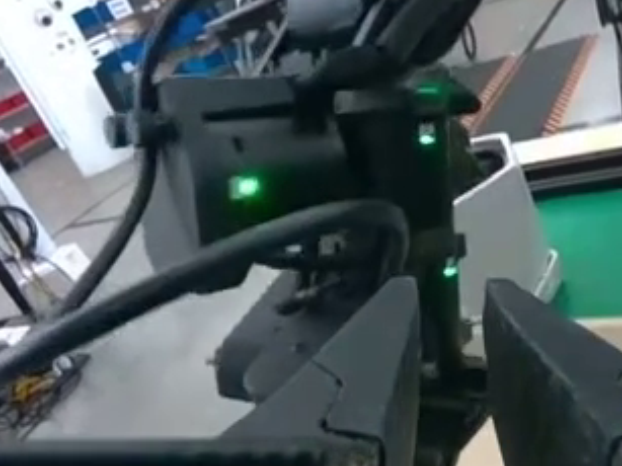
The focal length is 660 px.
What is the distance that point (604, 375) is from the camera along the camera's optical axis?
0.225ft

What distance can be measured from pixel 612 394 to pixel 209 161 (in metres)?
0.197

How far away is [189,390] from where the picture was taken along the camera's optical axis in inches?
119.15

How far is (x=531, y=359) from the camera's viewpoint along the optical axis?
7.7cm

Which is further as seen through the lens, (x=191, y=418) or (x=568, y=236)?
(x=191, y=418)

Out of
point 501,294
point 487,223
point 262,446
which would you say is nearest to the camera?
point 262,446

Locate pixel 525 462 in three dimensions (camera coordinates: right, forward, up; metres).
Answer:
(0.027, 0.082, -0.029)

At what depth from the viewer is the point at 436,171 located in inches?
10.53

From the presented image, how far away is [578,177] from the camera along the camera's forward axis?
3.280 feet

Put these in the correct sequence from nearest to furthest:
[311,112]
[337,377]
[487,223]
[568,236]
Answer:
1. [337,377]
2. [311,112]
3. [487,223]
4. [568,236]

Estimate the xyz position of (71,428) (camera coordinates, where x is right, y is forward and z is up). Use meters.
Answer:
(-1.057, 3.144, -0.871)

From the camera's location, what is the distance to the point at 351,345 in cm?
8.0

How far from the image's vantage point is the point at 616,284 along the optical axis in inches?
28.00

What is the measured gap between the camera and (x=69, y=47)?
660.3 cm

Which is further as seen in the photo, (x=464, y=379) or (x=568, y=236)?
(x=568, y=236)

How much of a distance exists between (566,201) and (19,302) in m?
3.591

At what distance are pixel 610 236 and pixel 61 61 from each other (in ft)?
21.694

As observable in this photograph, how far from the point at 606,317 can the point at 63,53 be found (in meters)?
6.759

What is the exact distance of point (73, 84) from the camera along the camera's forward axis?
21.843 ft

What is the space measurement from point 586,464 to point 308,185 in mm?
204

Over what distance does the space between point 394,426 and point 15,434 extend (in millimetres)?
3637

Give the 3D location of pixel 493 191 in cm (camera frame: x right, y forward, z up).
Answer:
(18.3, 63.9, 4.2)

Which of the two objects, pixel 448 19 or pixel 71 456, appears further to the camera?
pixel 448 19
